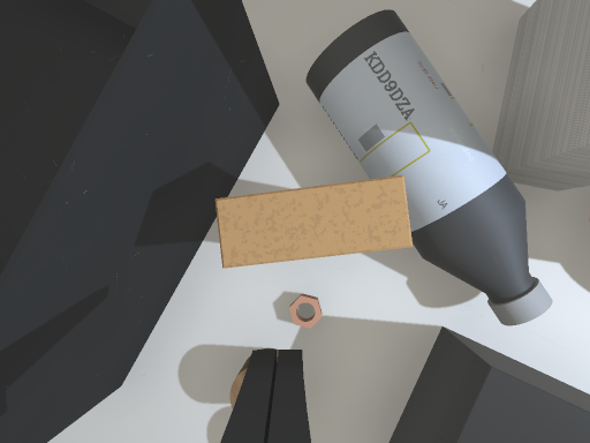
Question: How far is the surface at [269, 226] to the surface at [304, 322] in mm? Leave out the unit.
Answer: 137

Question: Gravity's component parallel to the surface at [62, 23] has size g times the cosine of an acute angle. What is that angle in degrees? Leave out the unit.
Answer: 90

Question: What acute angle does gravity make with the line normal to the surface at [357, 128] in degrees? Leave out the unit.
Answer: 54

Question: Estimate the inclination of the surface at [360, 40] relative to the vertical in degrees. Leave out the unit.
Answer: 86

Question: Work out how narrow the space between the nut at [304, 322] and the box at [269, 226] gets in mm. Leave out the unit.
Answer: 31

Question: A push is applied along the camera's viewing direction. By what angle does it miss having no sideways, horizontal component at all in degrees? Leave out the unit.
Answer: 5

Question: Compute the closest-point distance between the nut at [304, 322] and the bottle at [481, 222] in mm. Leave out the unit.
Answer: 70

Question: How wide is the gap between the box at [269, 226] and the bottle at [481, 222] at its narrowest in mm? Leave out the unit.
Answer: 6

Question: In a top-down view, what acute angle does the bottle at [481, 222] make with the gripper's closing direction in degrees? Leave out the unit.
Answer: 58

